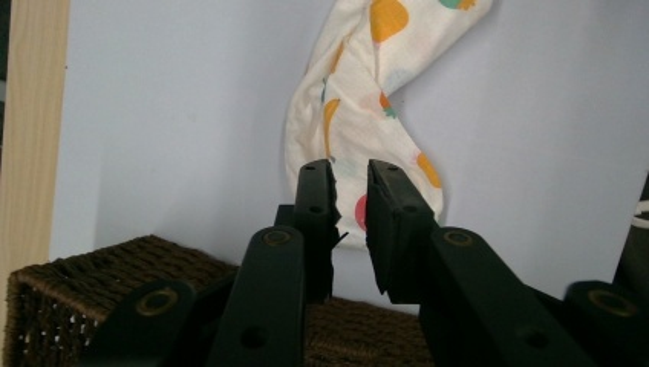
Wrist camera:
### How far is the basket located at (x=98, y=282) to the surface at (x=185, y=175) (metres)? Leave out the unit.
0.110

### Tell me the distance from the viewpoint to the basket located at (x=98, y=282). Report lengths in metres. Leave out the unit.
0.221

### Roughly how much farther back than the cloth located at (x=360, y=130) is the surface at (x=178, y=199) (metres)? Leave out the unit.
0.063

